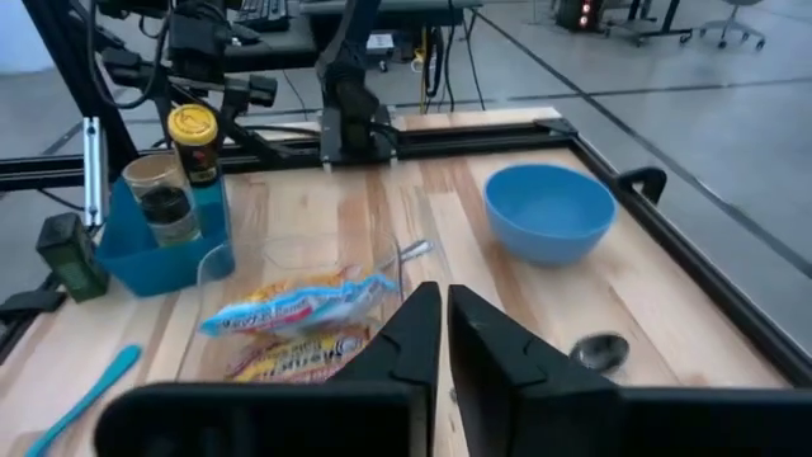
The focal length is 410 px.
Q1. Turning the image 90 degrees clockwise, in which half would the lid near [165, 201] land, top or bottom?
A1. top

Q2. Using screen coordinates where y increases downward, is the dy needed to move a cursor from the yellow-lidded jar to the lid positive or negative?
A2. positive

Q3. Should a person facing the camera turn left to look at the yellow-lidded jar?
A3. no

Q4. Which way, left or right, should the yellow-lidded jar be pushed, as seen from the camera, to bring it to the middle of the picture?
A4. right

